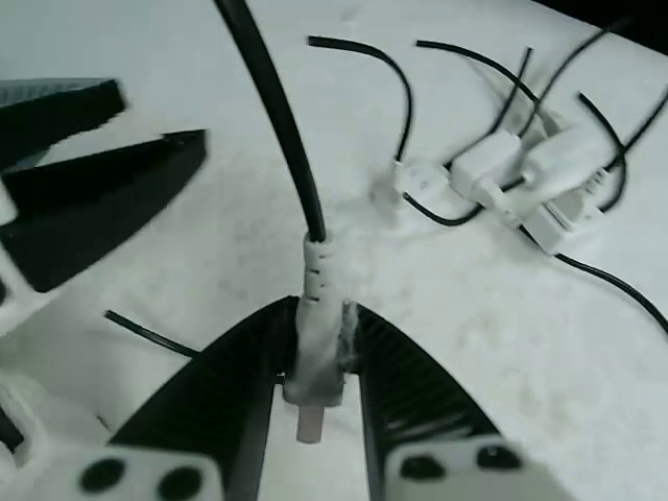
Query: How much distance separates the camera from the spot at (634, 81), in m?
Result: about 0.389 m
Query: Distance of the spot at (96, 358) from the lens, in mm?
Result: about 305 mm
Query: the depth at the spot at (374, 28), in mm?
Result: about 440 mm
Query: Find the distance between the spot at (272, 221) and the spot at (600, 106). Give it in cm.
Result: about 27.7 cm
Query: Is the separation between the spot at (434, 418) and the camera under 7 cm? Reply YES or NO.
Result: NO
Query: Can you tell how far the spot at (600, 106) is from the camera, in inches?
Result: about 14.9 in
